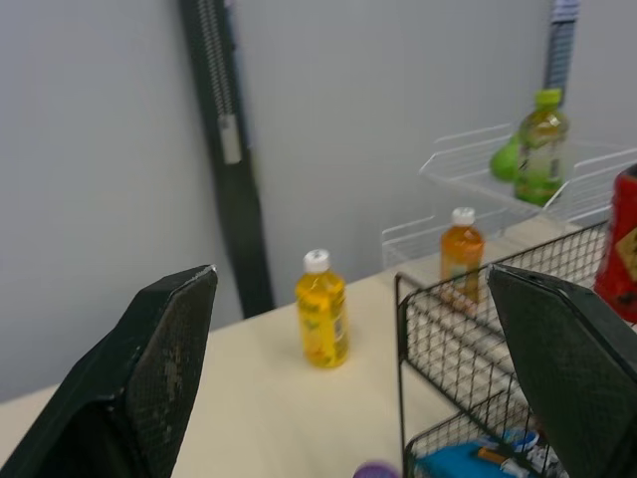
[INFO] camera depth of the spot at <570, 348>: 3in
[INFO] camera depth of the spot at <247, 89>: 26in
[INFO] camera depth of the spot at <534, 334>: 3in
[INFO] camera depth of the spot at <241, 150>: 26in
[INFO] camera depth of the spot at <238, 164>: 26in
